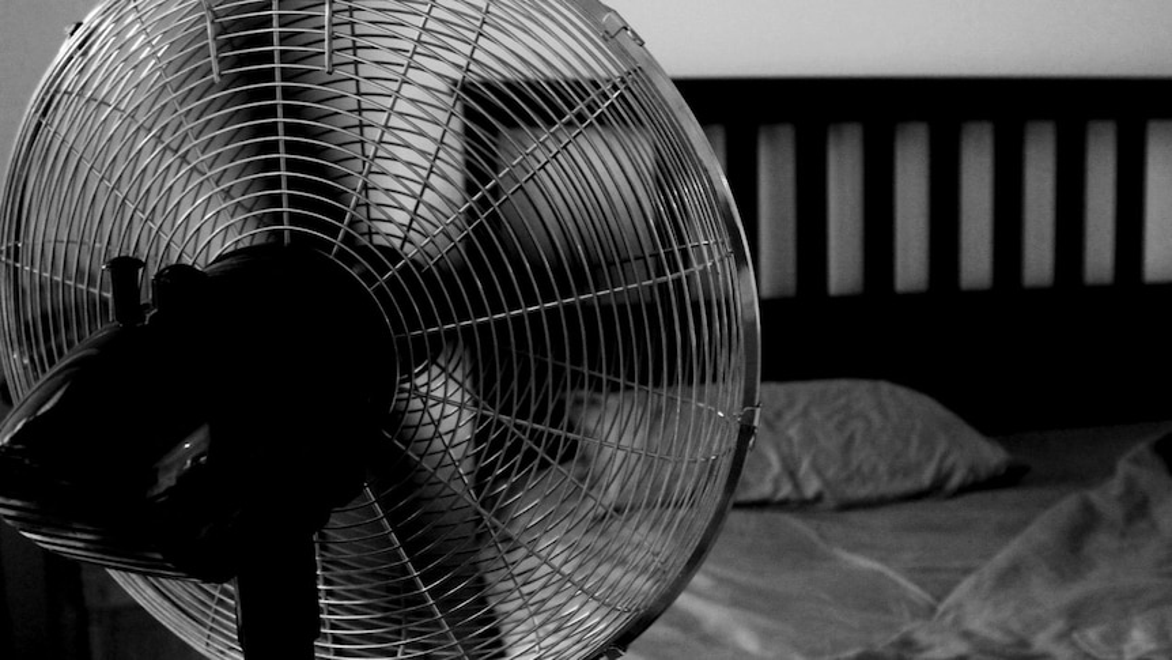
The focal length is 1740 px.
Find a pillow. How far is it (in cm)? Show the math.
Location: (861, 445)
Edge pixels: (757, 445), (1008, 456)
Apparent size = sqrt((1008 - 757)**2 + (456 - 445)**2) = 251 px
True size ~ 37.2 cm
Depth = focal length * true size / apparent size = 1740 * 37.2 / 251 = 257.9 cm
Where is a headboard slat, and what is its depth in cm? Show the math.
Location: (1130, 200)
Edge pixels: (1127, 285), (1131, 120)
Apparent size = sqrt((1131 - 1127)**2 + (285 - 120)**2) = 165 px
True size ~ 28.4 cm
Depth = focal length * true size / apparent size = 1740 * 28.4 / 165 = 299.5 cm
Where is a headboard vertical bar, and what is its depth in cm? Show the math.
Location: (879, 207)
Edge pixels: (879, 121), (879, 293)
Apparent size = 293 - 121 = 172 px
True size ~ 28.7 cm
Depth = focal length * true size / apparent size = 1740 * 28.7 / 172 = 290.3 cm
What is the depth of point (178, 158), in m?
1.54
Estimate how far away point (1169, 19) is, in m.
3.06
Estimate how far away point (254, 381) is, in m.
1.47
